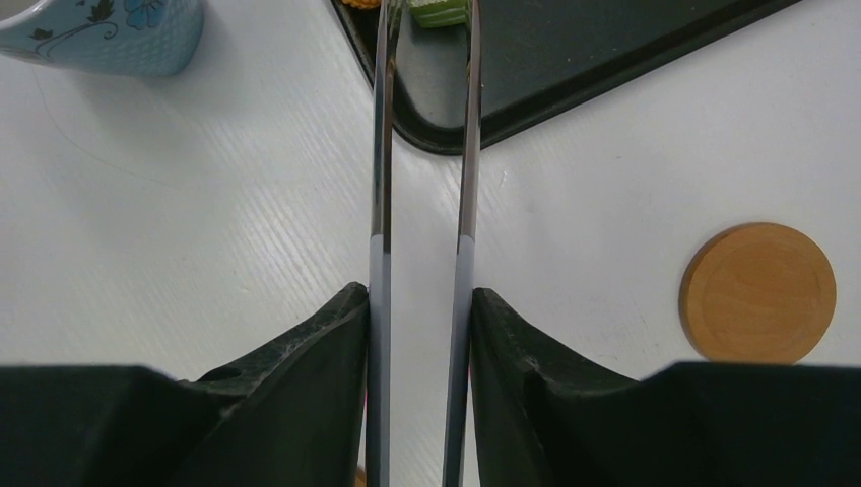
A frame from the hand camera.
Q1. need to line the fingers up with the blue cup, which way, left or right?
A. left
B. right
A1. A. left

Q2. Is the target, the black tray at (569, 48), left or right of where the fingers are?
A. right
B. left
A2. A. right

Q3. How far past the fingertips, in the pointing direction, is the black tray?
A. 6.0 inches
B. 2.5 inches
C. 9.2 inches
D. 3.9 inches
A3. A. 6.0 inches

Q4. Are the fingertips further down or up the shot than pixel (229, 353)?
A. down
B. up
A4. B. up

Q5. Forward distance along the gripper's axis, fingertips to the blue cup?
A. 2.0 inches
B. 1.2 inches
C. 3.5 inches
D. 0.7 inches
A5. C. 3.5 inches

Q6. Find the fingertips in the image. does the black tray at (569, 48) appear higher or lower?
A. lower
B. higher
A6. B. higher

